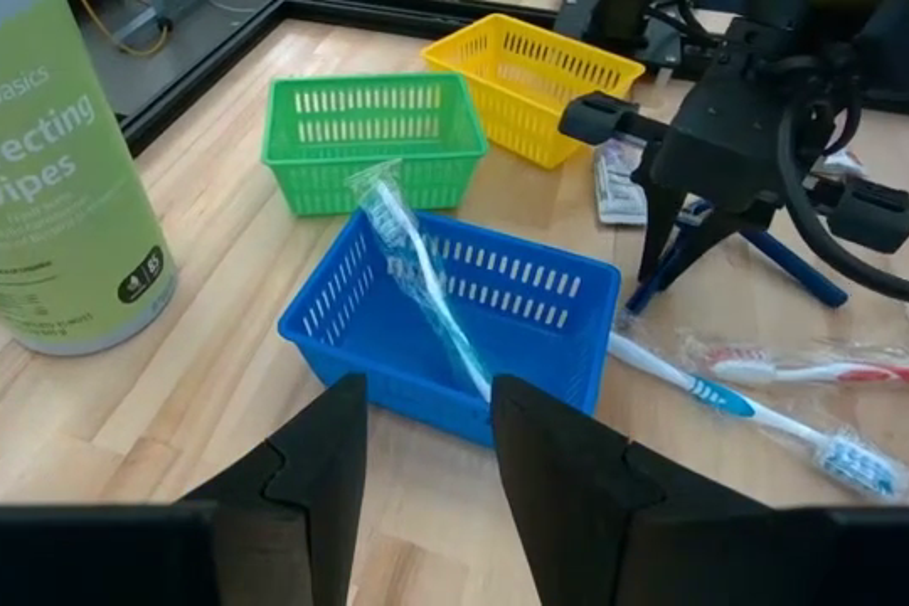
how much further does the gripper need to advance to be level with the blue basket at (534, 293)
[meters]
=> 0.211 meters
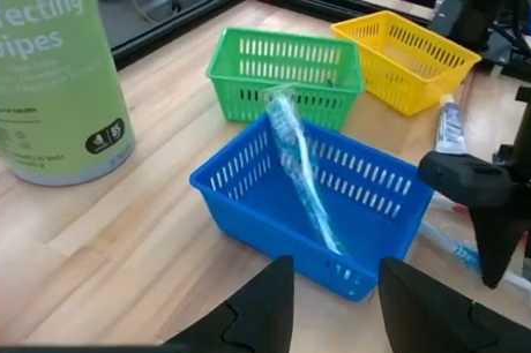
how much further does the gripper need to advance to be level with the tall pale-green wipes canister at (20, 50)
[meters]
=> 0.152 meters
